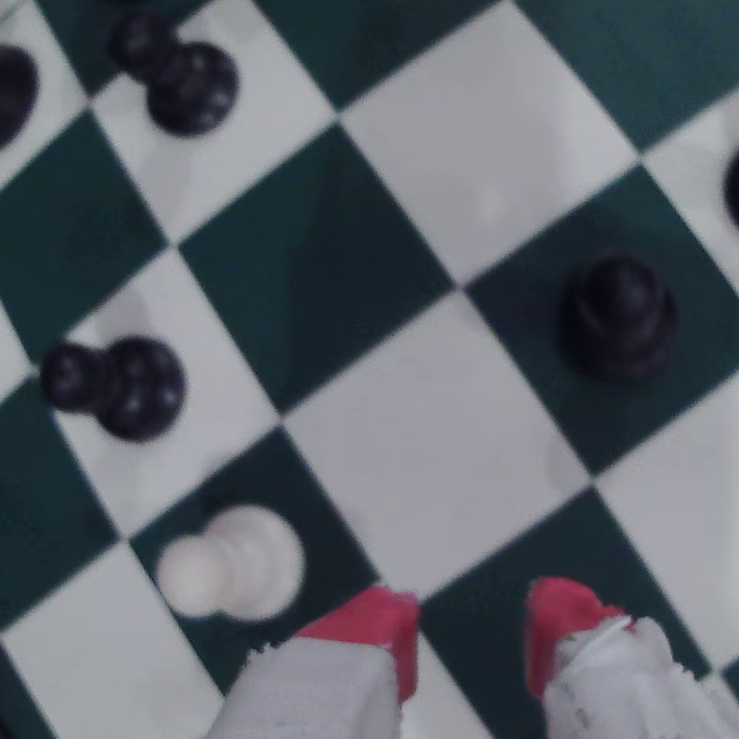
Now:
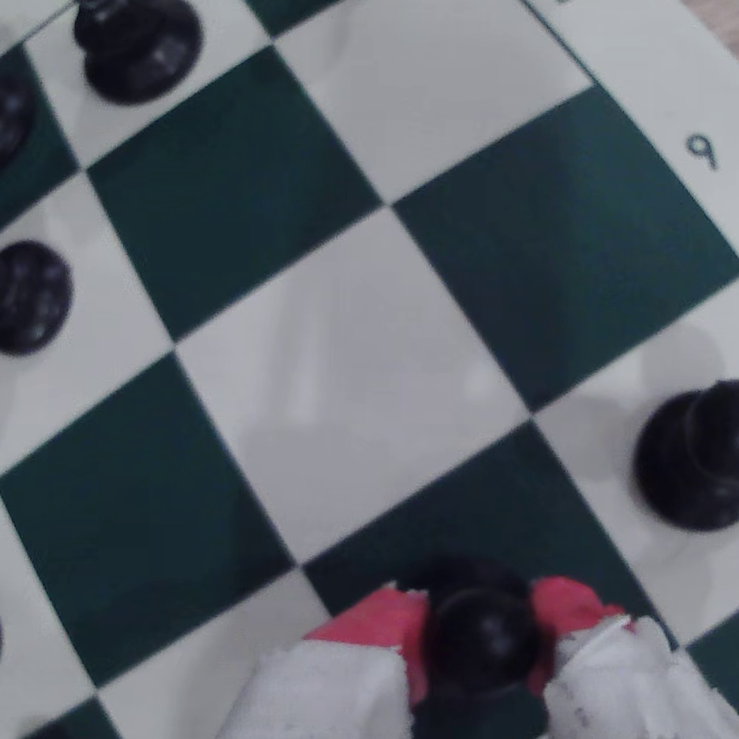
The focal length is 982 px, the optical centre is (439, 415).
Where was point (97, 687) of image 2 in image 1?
[275, 407]
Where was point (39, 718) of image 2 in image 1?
[218, 445]
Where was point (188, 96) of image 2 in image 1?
out of view
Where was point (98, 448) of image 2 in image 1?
[271, 204]
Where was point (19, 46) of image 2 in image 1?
out of view
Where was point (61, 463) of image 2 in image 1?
[237, 220]
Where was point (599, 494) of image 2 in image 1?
[694, 217]
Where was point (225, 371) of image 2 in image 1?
[382, 134]
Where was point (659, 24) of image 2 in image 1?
out of view
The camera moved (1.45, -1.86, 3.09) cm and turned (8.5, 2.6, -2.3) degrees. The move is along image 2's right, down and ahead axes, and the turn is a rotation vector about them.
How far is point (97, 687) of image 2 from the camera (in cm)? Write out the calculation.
In image 1: (275, 407)
Lens distortion: too large to triangulate
Depth by eye ≈ 13.1 cm
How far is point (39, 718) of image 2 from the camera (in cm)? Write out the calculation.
In image 1: (218, 445)
Lens distortion: too large to triangulate
Depth by eye ≈ 13.1 cm
